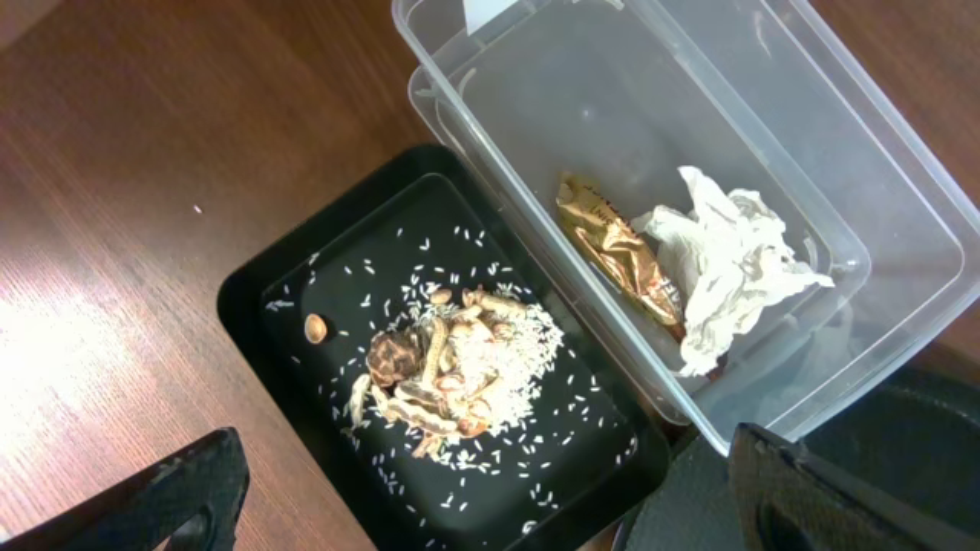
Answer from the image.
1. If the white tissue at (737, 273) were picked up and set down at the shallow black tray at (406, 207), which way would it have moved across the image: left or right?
left
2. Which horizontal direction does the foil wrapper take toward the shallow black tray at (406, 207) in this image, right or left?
left
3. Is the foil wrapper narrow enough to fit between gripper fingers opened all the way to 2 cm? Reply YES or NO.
NO.
